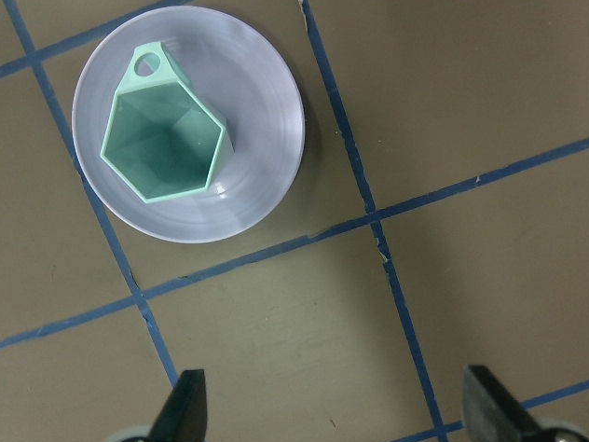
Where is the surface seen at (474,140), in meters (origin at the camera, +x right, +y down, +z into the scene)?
(0.164, -0.073, 0.393)

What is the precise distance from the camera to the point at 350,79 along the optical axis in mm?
386

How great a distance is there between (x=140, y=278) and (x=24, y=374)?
0.164 metres

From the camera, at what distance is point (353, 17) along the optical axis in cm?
37.6

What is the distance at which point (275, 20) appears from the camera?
37.8 cm

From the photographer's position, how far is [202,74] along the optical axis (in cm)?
38.5

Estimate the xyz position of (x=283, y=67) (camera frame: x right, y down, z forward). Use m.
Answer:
(-0.009, -0.128, 0.362)

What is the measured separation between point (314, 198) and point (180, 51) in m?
0.176

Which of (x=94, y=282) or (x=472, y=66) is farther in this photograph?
(x=94, y=282)

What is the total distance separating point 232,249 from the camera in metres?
0.417

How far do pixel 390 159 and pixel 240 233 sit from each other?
156 millimetres

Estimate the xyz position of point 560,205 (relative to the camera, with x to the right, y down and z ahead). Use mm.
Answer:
(249, -14, 402)

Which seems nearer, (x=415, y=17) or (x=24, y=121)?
(x=415, y=17)

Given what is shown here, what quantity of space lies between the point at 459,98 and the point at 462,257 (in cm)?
14.8

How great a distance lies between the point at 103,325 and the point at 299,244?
213 millimetres

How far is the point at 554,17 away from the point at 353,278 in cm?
29.0

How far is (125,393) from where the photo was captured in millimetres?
447

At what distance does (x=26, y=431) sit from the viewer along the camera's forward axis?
18.01 inches

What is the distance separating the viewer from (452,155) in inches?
15.60

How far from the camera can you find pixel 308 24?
378 millimetres
